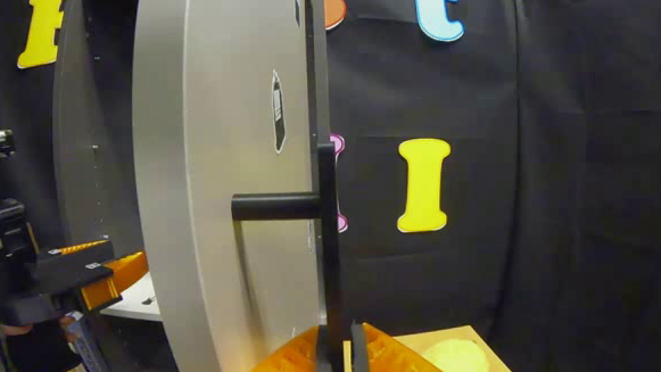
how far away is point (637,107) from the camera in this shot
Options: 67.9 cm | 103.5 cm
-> 67.9 cm
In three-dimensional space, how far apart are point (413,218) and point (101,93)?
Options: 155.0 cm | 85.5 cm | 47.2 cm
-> 85.5 cm
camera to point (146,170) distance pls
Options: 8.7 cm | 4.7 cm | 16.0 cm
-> 8.7 cm
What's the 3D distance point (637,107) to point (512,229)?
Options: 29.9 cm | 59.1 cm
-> 59.1 cm
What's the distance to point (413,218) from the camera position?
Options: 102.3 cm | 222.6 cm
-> 102.3 cm
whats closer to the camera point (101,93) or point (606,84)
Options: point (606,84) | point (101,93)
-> point (101,93)
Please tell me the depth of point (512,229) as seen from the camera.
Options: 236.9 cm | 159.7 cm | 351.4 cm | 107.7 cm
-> 107.7 cm
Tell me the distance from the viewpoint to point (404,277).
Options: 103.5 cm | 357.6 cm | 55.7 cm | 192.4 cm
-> 103.5 cm
